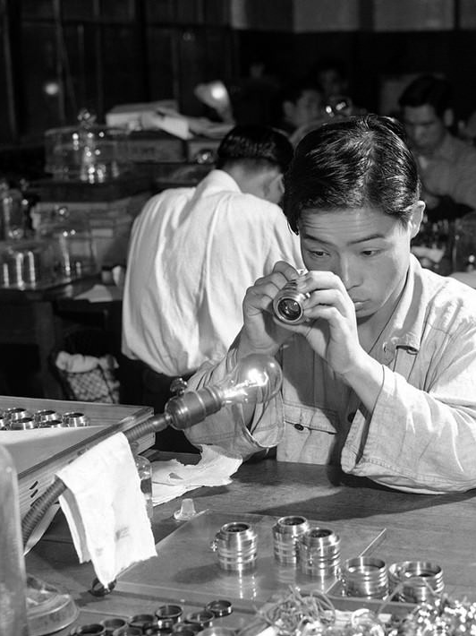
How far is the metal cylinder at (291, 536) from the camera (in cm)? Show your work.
Edge pixels: (291, 515), (291, 565)
Real span ≈ 7.5 cm
Apparent span = 565 − 515 = 50 px
Focal length ≈ 1150 px
Depth = focal length × real span / apparent span = 1150 × 7.5 / 50 = 172.5 cm
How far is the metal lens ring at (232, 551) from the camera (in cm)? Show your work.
Edge pixels: (235, 521), (236, 574)
Real span ≈ 7.9 cm
Apparent span = √((236 − 235)² + (574 − 521)²) = 53 px
Depth = focal length × real span / apparent span = 1150 × 7.9 / 53 = 171.4 cm
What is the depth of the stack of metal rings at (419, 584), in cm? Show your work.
Edge pixels: (389, 581), (444, 581)
Real span ≈ 7.7 cm
Apparent span = 444 − 389 = 55 px
Depth = focal length × real span / apparent span = 1150 × 7.7 / 55 = 161.0 cm
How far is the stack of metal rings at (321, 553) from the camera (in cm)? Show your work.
Edge pixels: (319, 526), (319, 579)
Real span ≈ 7.7 cm
Apparent span = 579 − 526 = 53 px
Depth = focal length × real span / apparent span = 1150 × 7.7 / 53 = 167.1 cm
